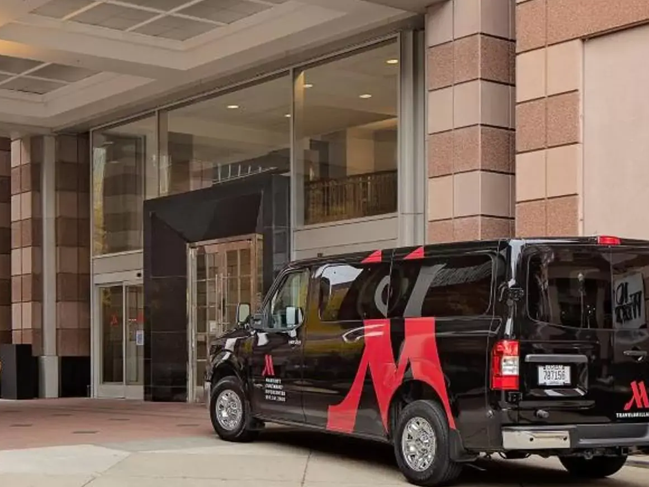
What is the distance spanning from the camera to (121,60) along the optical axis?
2213 cm

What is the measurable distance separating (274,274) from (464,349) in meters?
10.9

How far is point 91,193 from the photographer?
27.8 m

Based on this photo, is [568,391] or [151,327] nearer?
[568,391]

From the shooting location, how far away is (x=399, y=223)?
19.7 meters

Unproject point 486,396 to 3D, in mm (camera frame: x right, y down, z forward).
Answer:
(1248, 1199, 10571)

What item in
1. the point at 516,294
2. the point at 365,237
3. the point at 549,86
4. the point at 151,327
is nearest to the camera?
the point at 516,294

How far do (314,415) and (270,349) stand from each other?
39.4 inches

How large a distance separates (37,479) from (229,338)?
341cm

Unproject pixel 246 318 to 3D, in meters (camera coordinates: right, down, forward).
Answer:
(-0.85, 0.82, 14.08)

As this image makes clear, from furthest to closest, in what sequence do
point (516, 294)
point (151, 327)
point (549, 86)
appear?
point (151, 327) > point (549, 86) > point (516, 294)

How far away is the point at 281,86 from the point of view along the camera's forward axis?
73.8ft

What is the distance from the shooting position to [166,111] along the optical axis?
25288mm

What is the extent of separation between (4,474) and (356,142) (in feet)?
35.0

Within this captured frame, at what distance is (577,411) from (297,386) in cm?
316

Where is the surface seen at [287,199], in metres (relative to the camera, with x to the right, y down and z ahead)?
(-0.64, -0.75, 21.90)

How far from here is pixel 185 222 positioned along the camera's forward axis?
941 inches

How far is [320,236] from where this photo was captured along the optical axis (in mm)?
21315

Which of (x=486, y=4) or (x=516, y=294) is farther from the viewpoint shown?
(x=486, y=4)

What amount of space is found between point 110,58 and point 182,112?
10.2 ft

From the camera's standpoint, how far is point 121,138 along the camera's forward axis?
26723 mm

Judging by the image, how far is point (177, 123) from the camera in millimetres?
25041
